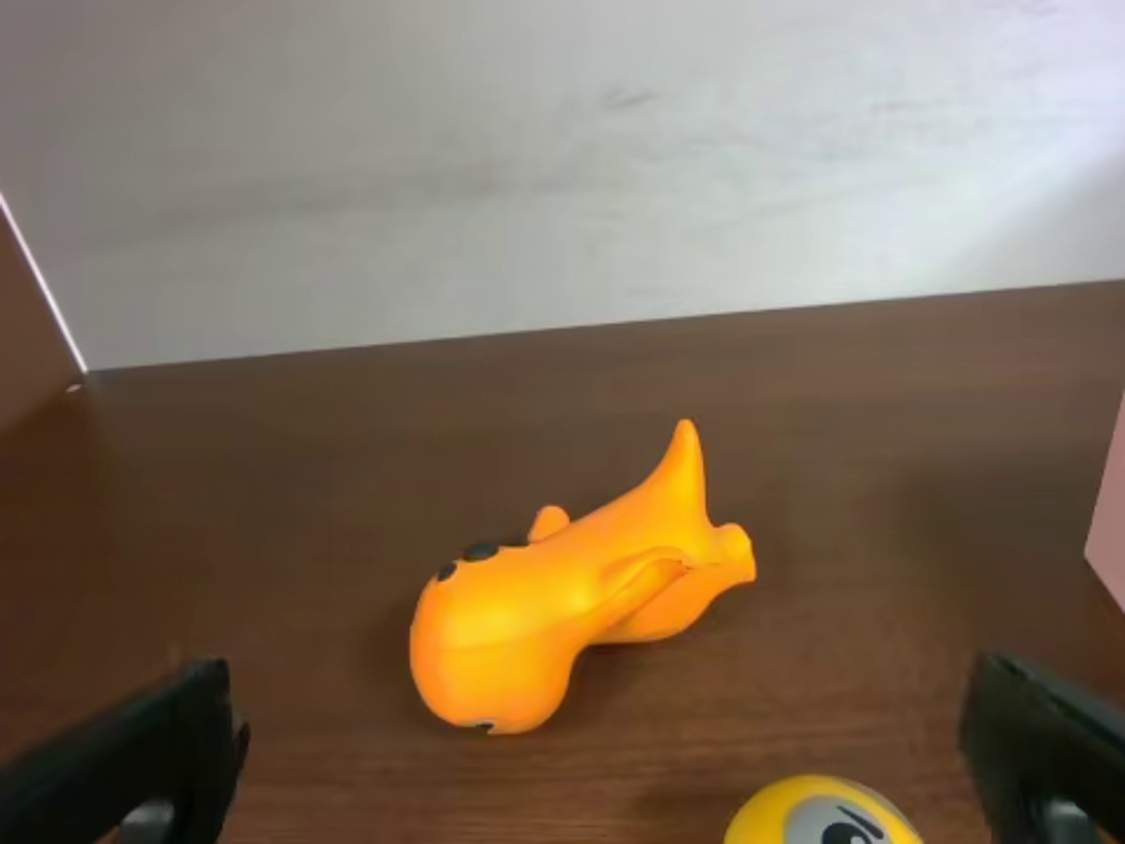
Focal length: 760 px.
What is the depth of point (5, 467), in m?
0.536
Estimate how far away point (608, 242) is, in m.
0.589
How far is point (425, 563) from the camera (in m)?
0.389
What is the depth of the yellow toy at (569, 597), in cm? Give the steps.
Actual size ≈ 12.7 cm
Edge pixels: (420, 688), (707, 514)
Apparent size = √((707 − 420)² + (688 − 514)²) = 336 px
Distance from the camera = focal length × actual size / apparent size = 760 × 12.7 / 336 = 28.7 cm
